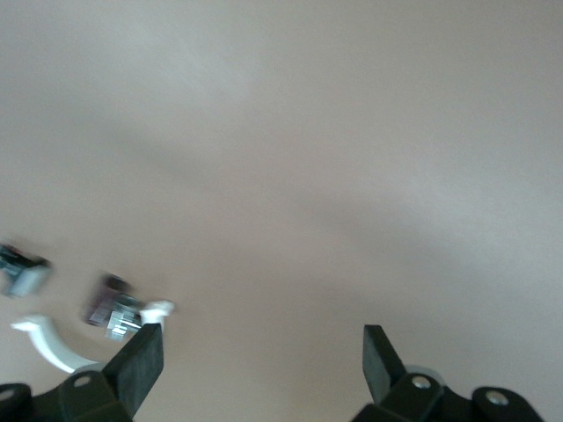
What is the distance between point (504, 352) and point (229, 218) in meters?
0.405

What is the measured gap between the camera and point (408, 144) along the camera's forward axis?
1.295ft

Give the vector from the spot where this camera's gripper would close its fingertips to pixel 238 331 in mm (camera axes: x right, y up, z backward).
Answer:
(-50, -93, -286)

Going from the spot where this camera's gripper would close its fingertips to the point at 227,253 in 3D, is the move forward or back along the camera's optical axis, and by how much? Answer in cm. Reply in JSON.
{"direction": "forward", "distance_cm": 26.3}

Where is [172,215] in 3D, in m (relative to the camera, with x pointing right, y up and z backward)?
(-0.137, -0.001, -0.419)

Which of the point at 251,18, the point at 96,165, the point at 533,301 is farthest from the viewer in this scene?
the point at 533,301

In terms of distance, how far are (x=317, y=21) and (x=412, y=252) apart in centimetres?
29.1

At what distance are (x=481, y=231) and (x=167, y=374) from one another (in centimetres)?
45.2

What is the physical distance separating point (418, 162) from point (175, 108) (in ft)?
0.948

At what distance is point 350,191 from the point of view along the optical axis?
408 mm

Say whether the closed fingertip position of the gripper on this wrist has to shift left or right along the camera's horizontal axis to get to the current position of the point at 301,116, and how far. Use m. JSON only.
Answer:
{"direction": "right", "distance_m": 0.030}

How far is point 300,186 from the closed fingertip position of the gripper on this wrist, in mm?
263

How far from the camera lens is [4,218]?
423mm

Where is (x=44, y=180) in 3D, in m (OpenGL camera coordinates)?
(-0.293, 0.042, -0.412)

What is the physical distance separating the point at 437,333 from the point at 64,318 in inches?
19.53

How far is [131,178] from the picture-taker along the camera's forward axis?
40.9 centimetres

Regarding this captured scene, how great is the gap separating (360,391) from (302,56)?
438mm

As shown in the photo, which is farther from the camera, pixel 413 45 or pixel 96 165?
pixel 96 165

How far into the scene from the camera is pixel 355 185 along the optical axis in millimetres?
406

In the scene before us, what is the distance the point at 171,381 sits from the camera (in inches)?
18.42

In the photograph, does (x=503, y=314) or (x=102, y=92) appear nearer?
(x=102, y=92)

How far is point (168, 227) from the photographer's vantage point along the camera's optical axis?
42.2cm

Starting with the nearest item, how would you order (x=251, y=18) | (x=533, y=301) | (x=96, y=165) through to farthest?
(x=251, y=18)
(x=96, y=165)
(x=533, y=301)

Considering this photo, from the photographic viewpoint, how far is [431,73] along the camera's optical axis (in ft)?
1.237

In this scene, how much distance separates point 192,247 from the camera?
427 millimetres

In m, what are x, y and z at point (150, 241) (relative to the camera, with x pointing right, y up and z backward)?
(-0.167, -0.033, -0.426)
